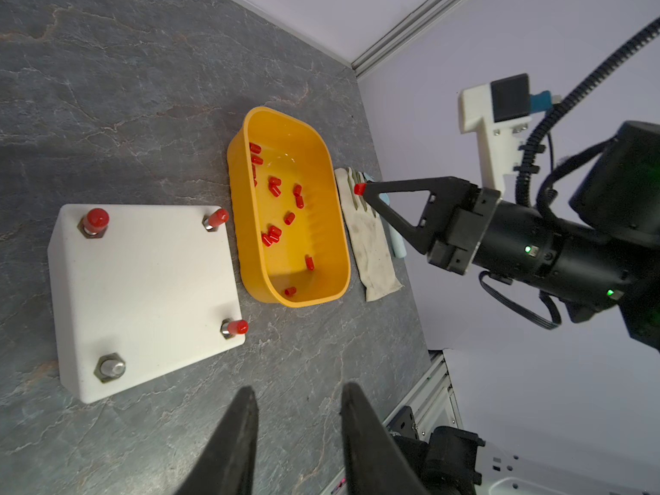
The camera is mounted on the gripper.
depth reading for the white box at (146, 288):
7.4in.
the white box at (146, 288) left-right relation to gripper:
Left.
